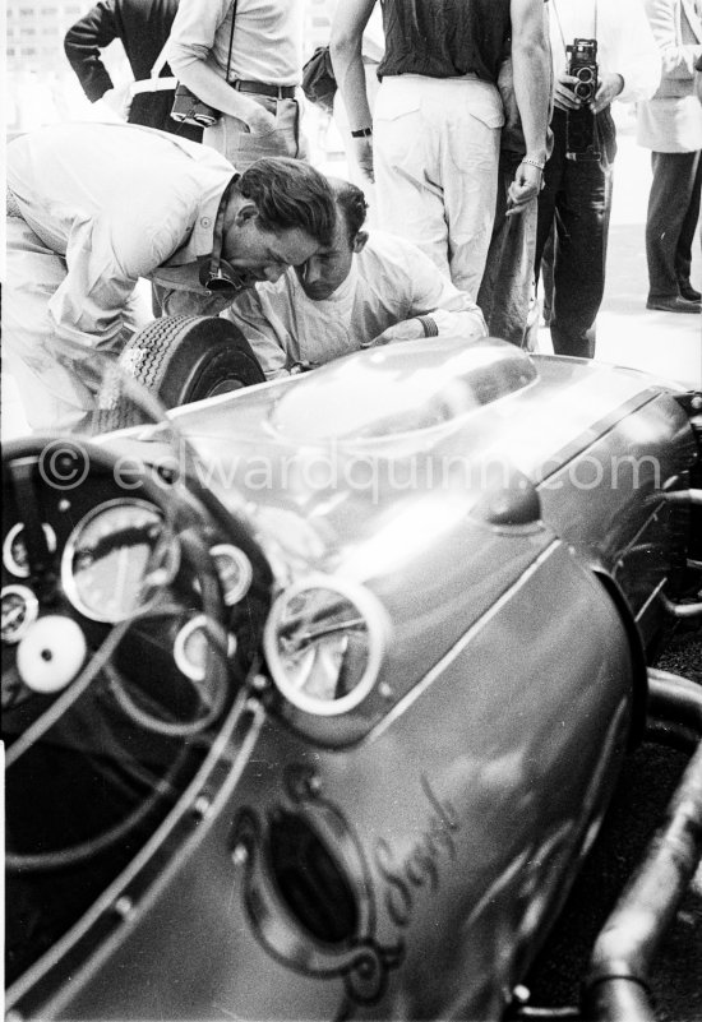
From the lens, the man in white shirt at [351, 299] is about 417 centimeters away.
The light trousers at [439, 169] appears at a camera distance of 436 centimeters.
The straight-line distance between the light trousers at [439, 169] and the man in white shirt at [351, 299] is 50 centimeters.
